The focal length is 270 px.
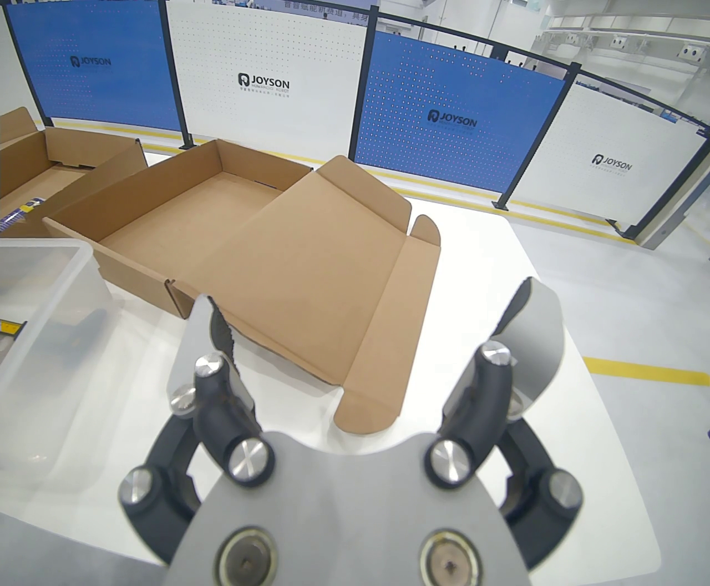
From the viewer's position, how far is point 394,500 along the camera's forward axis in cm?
5.2

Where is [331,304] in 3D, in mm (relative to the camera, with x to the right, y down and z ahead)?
(-27, 27, 327)

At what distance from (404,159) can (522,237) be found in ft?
3.914

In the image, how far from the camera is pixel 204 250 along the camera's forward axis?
0.385m

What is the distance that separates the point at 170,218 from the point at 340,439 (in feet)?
1.365

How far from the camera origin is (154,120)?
2268 mm

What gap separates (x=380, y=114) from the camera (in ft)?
6.889

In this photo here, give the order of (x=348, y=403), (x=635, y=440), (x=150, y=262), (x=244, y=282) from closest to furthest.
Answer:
(x=348, y=403)
(x=244, y=282)
(x=150, y=262)
(x=635, y=440)

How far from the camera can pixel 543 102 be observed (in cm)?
189.2

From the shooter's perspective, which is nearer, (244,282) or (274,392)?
(274,392)

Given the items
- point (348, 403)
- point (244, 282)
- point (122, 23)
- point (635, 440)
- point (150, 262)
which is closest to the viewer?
point (348, 403)

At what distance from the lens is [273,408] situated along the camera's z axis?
0.847ft

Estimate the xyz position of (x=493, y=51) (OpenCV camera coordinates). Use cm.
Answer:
(99.4, -163.2, 177.1)

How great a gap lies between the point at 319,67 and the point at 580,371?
7.846 ft

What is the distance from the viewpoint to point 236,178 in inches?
20.99

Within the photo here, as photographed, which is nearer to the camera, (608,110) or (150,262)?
(150,262)

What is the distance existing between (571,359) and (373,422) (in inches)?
11.90

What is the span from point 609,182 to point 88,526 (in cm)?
340.3

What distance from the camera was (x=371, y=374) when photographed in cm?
29.5

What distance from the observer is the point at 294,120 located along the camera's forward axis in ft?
7.203

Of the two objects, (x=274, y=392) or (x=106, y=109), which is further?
(x=106, y=109)

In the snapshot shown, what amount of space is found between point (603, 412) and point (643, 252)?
3.205m

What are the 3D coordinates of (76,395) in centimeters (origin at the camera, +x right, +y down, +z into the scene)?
(-26.5, 10.8, 23.3)
